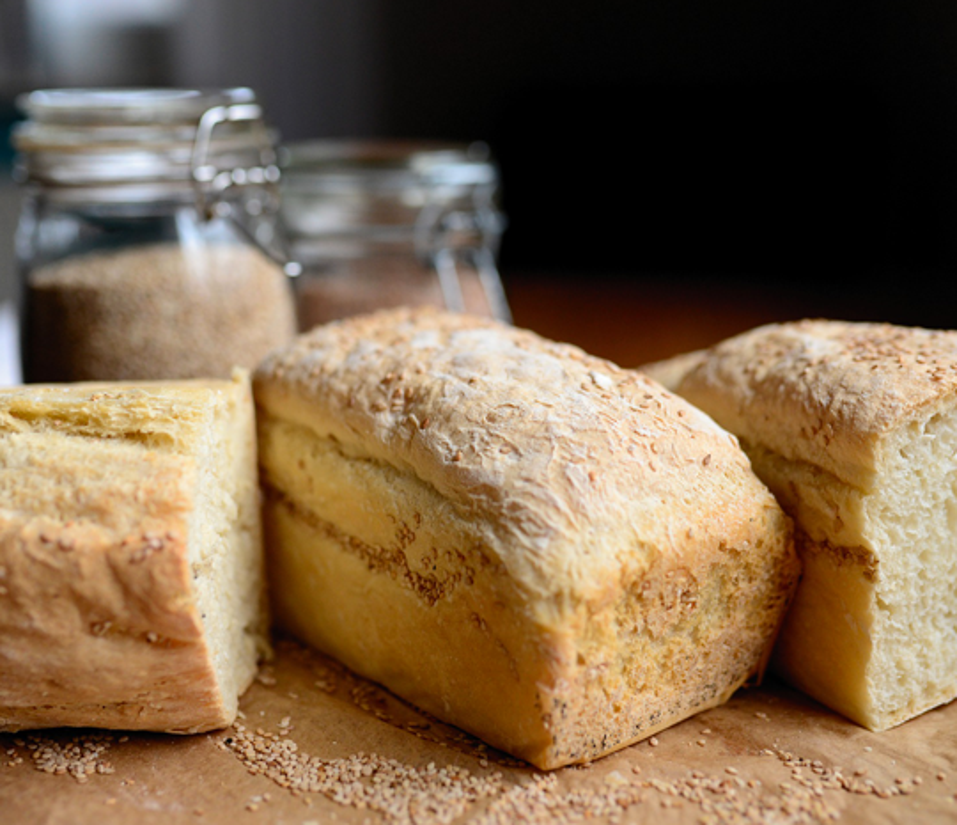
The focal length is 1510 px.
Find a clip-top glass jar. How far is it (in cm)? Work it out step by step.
Pixel: (149, 235)
Edges: (135, 89), (160, 377)
Apparent size = sqrt((160 - 135)**2 + (377 - 89)**2) = 289 px
Physical size ~ 12.2 cm
Depth = focal length * physical size / apparent size = 1510 * 12.2 / 289 = 63.7 cm
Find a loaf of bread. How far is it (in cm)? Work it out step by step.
Pixel: (514, 529)
Edges: (259, 412), (764, 646)
Apparent size = sqrt((764 - 259)**2 + (646 - 412)**2) = 557 px
Physical size ~ 19.5 cm
Depth = focal length * physical size / apparent size = 1510 * 19.5 / 557 = 52.9 cm
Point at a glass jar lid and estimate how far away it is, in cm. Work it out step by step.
Pixel: (144, 141)
Edges: (15, 139), (273, 142)
Apparent size = sqrt((273 - 15)**2 + (142 - 139)**2) = 258 px
Physical size ~ 10.9 cm
Depth = focal length * physical size / apparent size = 1510 * 10.9 / 258 = 63.8 cm
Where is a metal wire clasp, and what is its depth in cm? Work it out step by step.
Pixel: (234, 174)
Edges: (208, 219), (252, 103)
Apparent size = sqrt((252 - 208)**2 + (219 - 103)**2) = 124 px
Physical size ~ 5.2 cm
Depth = focal length * physical size / apparent size = 1510 * 5.2 / 124 = 63.3 cm
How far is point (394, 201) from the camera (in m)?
0.749
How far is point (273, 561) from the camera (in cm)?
60.1
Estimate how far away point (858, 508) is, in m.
0.526
